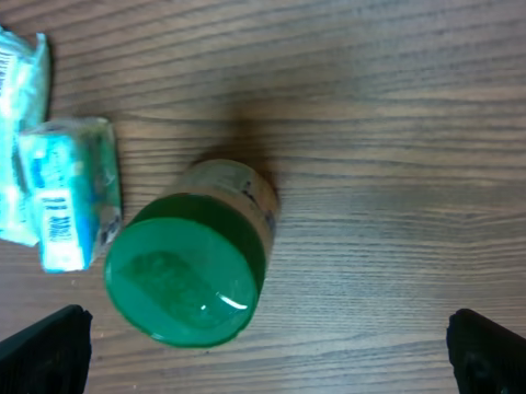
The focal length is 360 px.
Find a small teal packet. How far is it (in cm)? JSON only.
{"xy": [68, 147], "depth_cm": 16.8}
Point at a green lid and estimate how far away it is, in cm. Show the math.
Location: (183, 269)
Endpoints: (134, 221), (246, 324)
Apparent size = √((246 − 134)² + (324 − 221)²) = 152 px
Real size ≈ 6.3 cm
Distance from the camera = focal length × real size ÷ apparent size = 360 × 6.3 ÷ 152 = 14.9 cm
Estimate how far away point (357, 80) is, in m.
0.188
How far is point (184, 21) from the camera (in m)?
0.186
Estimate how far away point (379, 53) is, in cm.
18.2
